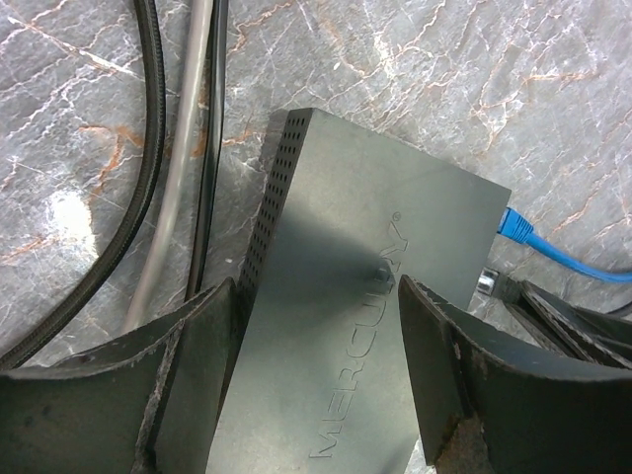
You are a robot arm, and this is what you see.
Input: So is the spot at pixel <154, 446> further from the camera than 0.1 m, would you say? Reply YES or NO.
Output: NO
Input: So is the spot at pixel <81, 325> further from the camera than 0.07 m, would you say? Reply YES or NO.
Output: YES
Input: So is the spot at pixel <99, 93> further from the camera than 0.26 m, would you say? Reply YES or NO.
Output: NO
